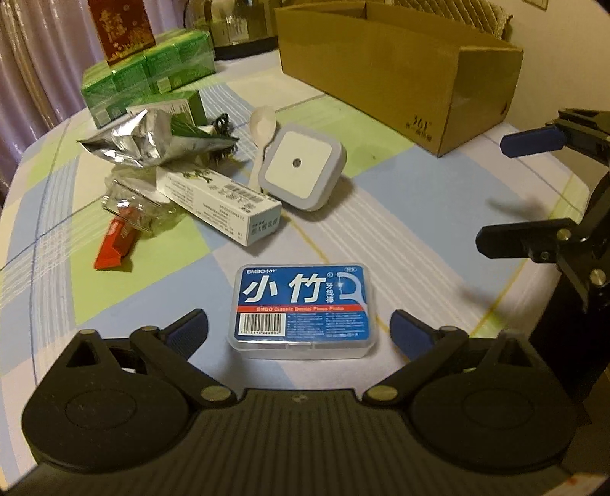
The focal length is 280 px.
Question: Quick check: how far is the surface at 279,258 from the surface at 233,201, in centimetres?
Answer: 5.5 centimetres.

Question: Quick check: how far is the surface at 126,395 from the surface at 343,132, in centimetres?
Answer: 32.5 centimetres.

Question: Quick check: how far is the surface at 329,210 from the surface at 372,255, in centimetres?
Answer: 5.7 centimetres.

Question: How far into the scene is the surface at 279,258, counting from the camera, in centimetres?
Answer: 21.8 centimetres.

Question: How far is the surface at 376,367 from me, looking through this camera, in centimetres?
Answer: 16.3 centimetres.

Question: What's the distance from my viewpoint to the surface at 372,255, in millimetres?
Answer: 213 millimetres.

